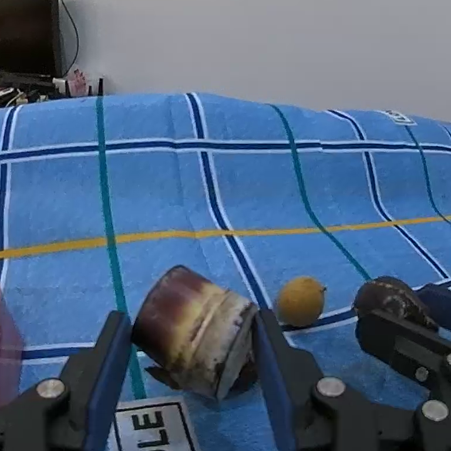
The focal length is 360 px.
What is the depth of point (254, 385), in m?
0.16
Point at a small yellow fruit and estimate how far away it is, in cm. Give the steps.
Position in the image: (300, 300)
Edges: (292, 325), (309, 276)
Apparent span = √((309 − 292)² + (325 − 276)²) = 52 px
True span ≈ 2.8 cm
Depth = focal length × true span / apparent span = 360 × 2.8 / 52 = 19.4 cm
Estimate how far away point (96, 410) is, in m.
0.07
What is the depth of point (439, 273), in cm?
22.2
